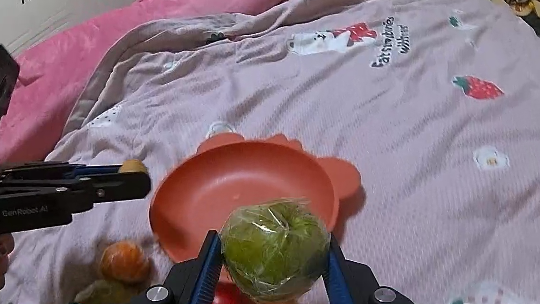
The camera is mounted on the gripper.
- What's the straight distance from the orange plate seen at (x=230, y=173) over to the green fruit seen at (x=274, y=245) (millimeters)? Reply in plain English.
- Looks like 168 millimeters.
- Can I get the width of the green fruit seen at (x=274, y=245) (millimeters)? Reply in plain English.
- Close to 42 millimeters.
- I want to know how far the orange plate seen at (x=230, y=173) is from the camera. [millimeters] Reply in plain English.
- I'd estimate 264 millimeters.
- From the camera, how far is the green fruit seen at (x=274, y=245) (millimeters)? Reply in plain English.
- Depth: 102 millimeters.
